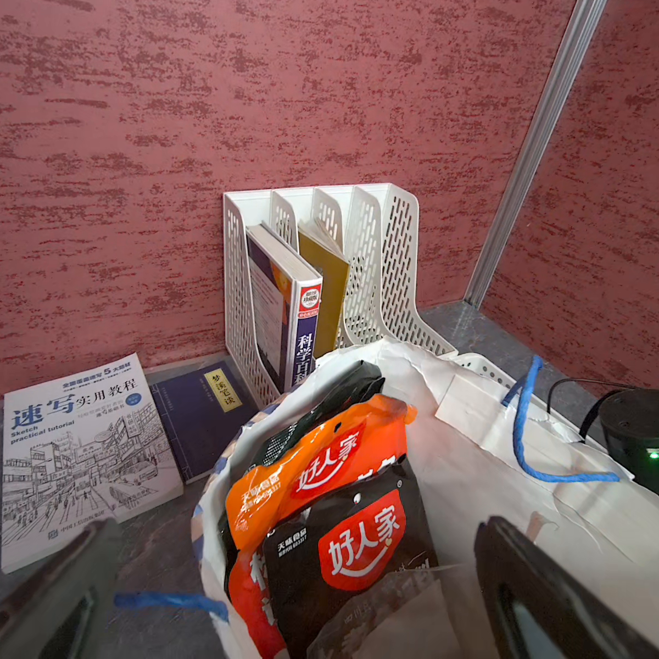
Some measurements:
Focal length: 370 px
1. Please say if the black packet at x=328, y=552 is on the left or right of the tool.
right
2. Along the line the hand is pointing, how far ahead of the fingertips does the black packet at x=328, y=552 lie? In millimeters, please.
118mm
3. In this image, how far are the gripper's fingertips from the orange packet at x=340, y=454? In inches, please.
8.3in
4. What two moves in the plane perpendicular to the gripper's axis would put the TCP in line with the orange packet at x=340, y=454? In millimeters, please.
right by 34mm; down by 133mm
